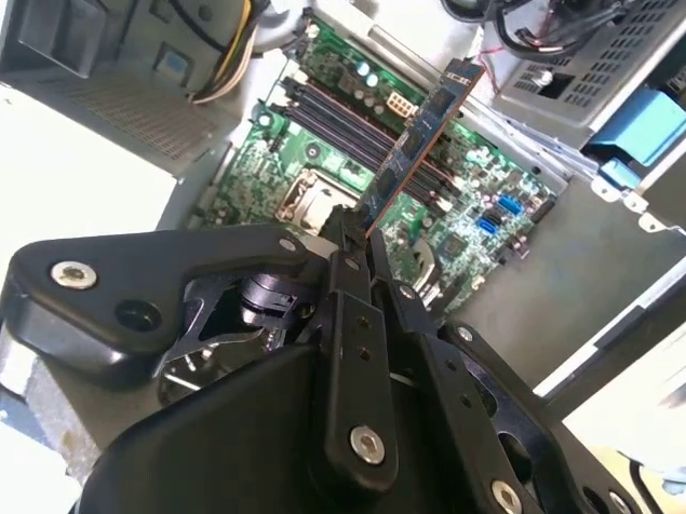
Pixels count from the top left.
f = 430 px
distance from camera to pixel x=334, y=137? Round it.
Roughly 33 cm.
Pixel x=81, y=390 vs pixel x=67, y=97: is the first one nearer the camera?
Yes.
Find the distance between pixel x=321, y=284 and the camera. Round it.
Roughly 11 cm.
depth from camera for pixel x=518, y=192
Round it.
Roughly 36 cm.
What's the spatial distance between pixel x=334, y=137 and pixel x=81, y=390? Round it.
Roughly 29 cm.
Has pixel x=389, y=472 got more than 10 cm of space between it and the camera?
No.
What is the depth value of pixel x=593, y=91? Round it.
Roughly 22 cm.
